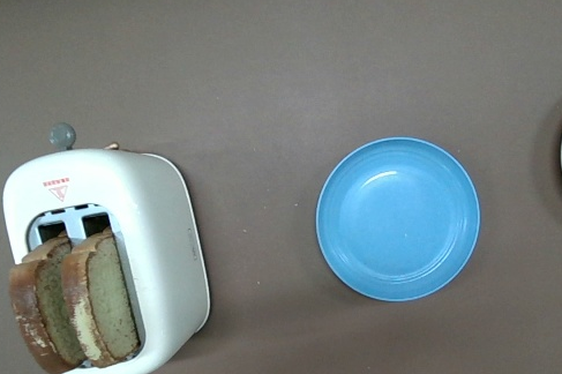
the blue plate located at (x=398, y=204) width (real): 0.198 metres.
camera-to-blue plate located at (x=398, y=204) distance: 0.557 metres.
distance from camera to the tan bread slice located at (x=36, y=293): 0.345 metres.
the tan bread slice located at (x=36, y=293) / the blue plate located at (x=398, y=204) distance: 0.393 metres.
